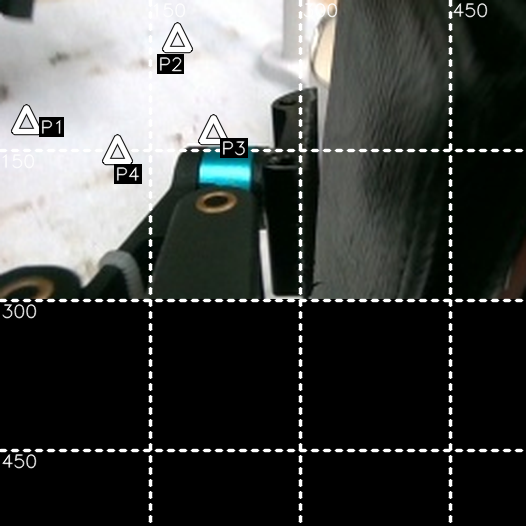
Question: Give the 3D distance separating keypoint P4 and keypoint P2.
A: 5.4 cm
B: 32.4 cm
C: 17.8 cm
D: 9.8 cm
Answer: C

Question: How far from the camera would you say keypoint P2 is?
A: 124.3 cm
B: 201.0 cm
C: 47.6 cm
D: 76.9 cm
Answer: C

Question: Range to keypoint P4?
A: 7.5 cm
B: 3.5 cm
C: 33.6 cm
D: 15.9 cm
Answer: C

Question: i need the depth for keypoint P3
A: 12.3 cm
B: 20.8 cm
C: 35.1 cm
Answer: C

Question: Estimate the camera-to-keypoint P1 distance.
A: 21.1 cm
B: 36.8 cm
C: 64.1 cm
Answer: B

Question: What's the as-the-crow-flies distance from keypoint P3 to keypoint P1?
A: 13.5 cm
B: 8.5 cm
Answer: A

